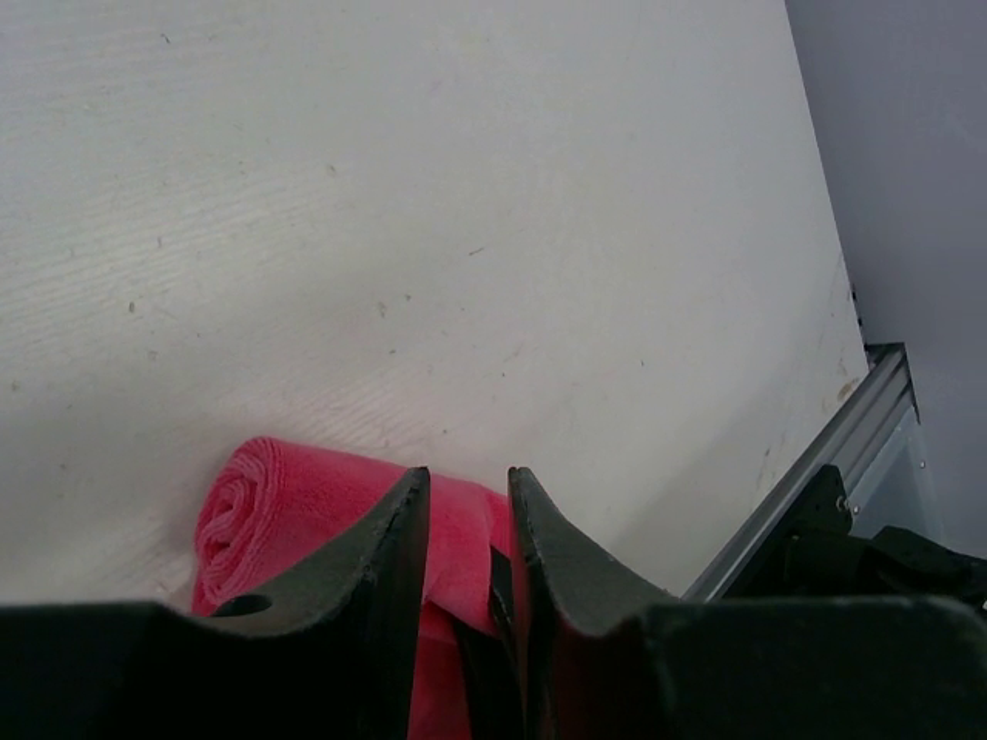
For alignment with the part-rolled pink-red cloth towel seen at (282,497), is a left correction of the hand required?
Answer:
yes
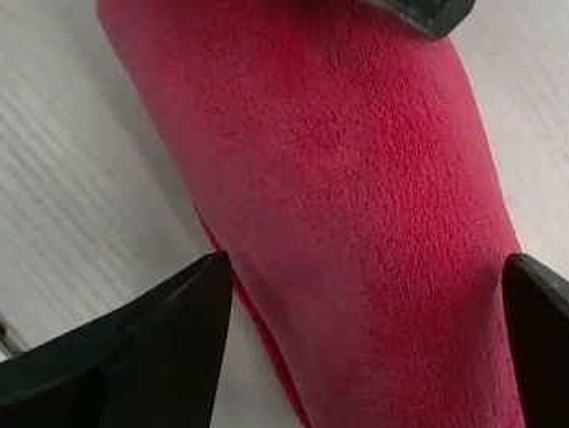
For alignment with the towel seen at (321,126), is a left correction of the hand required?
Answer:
yes
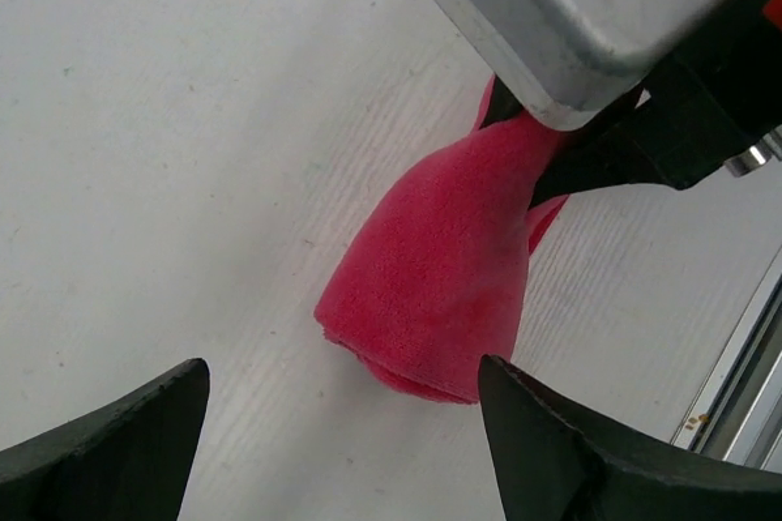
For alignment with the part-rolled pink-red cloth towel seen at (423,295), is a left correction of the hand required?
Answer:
no
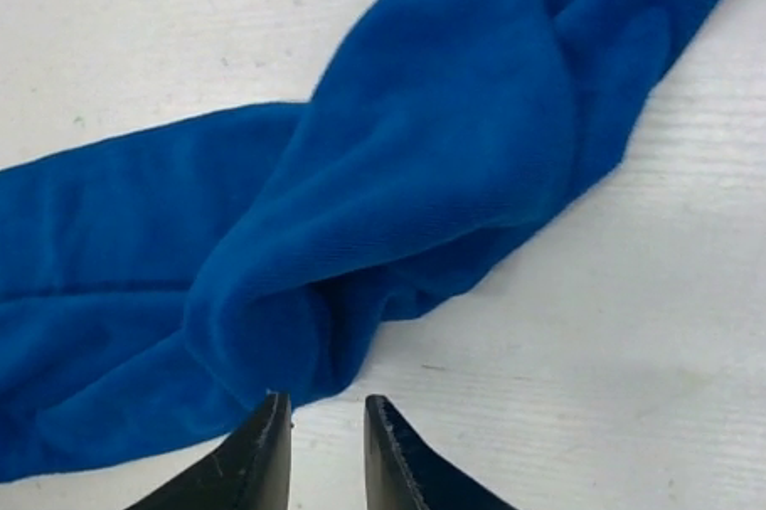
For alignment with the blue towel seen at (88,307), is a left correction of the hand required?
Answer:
yes
